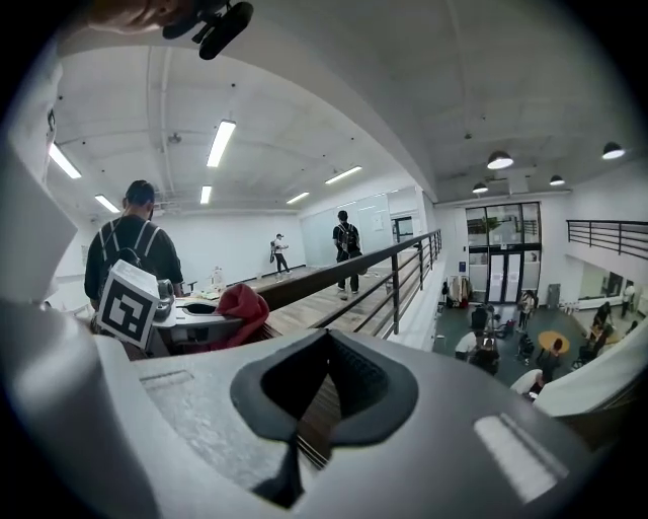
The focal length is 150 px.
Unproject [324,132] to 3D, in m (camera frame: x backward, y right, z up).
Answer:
(-2.922, -0.130, 2.835)

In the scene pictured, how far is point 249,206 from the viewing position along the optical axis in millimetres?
5259

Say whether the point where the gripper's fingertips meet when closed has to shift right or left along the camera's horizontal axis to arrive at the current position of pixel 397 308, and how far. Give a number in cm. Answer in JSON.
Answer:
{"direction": "right", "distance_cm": 62.9}

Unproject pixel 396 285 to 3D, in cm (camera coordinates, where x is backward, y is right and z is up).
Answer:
(-129.0, 59.2, -25.8)

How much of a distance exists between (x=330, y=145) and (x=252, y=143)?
1934 millimetres

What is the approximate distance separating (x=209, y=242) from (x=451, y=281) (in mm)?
9673

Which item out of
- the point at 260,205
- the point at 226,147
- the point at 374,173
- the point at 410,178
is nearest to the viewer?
the point at 226,147

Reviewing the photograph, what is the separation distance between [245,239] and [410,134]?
5915 mm

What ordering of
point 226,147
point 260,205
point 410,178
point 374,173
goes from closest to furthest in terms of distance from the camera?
point 226,147 < point 410,178 < point 374,173 < point 260,205

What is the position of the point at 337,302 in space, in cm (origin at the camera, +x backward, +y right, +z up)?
(-281.5, 14.2, -87.3)

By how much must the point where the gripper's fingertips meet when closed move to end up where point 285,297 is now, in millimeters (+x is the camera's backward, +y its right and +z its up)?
(-397, -148, -88)

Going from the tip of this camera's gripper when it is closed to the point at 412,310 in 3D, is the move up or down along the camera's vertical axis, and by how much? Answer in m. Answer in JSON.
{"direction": "down", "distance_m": 0.616}

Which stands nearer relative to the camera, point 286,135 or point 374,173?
point 286,135

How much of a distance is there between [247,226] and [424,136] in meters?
6.424

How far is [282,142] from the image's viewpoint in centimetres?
304.5

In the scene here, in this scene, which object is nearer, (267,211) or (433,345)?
(433,345)

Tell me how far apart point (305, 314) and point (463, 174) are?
23.942ft

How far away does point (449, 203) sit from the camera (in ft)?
16.513

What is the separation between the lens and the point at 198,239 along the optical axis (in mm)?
4263

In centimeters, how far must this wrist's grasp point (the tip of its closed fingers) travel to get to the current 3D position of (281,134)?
396.3

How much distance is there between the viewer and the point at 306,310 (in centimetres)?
264.3

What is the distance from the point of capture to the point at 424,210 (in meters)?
3.562

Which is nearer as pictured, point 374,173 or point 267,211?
point 374,173

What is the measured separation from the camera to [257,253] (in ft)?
18.932

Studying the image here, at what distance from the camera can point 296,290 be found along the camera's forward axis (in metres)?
0.537

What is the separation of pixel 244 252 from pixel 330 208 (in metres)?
3.754

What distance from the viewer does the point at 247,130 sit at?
233.3 cm
